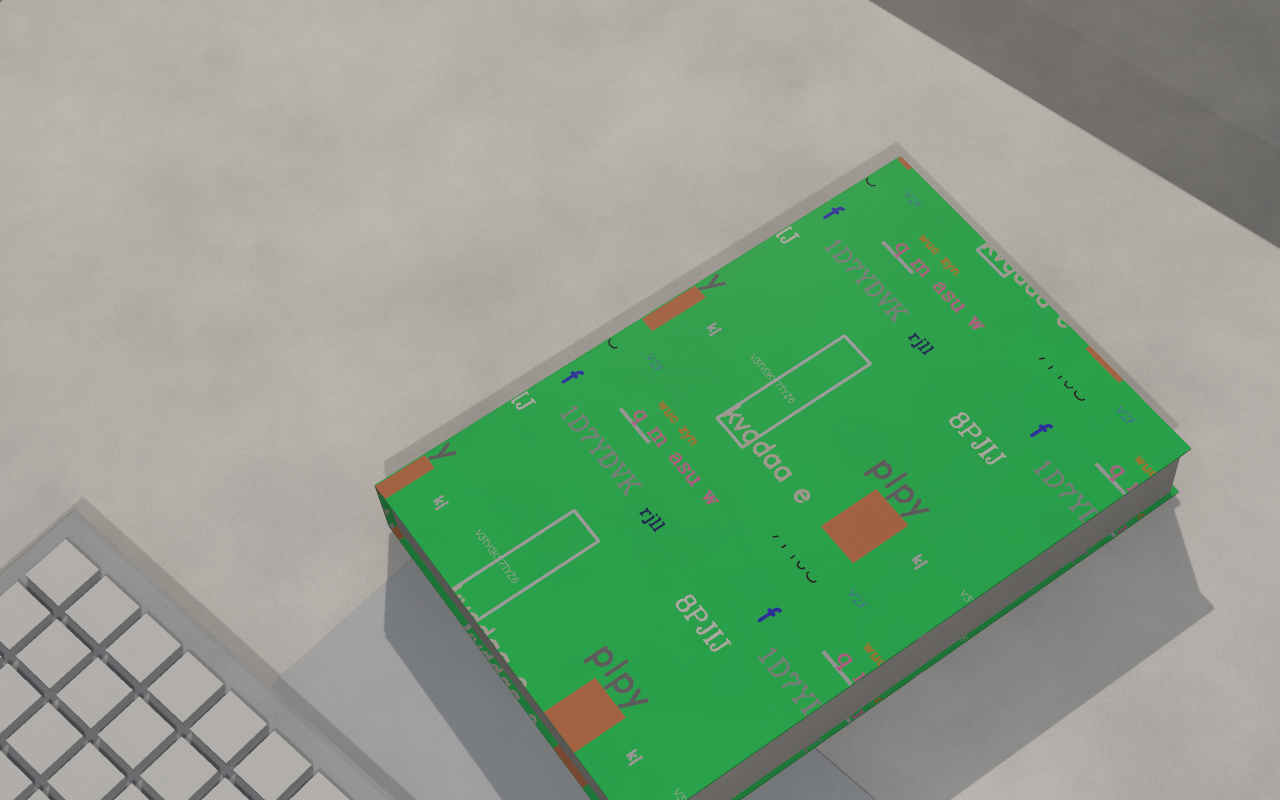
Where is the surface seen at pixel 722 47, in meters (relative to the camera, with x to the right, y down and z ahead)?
(0.029, -0.124, 0.790)

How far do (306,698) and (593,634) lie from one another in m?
0.092

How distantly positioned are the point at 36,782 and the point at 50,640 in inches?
1.72

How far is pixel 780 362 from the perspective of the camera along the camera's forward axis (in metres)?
0.687

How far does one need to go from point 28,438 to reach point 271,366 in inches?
3.19

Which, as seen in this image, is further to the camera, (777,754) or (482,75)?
(482,75)

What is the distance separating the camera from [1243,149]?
1.691 meters

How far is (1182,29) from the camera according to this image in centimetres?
175.4

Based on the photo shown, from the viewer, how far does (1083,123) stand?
5.623 ft

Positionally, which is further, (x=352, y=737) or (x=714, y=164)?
(x=714, y=164)

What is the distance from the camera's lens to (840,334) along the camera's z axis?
690 mm

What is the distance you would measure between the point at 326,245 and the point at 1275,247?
0.313 m

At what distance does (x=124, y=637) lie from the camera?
2.181 ft

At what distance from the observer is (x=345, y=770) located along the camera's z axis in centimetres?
64.1

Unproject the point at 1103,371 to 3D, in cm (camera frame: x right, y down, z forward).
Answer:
(14.0, -0.9, 67.7)

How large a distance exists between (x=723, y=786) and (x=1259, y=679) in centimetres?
16.1

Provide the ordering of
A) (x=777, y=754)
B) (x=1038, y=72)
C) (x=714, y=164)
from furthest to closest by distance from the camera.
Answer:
(x=1038, y=72) → (x=714, y=164) → (x=777, y=754)

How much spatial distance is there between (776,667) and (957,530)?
0.068 m

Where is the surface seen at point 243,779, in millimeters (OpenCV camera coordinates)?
(-113, 108, 639)

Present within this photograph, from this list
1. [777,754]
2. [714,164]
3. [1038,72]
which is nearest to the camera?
[777,754]

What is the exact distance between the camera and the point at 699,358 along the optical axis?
68.9 cm

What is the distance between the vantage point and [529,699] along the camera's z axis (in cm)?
65.6

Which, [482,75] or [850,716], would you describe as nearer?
[850,716]
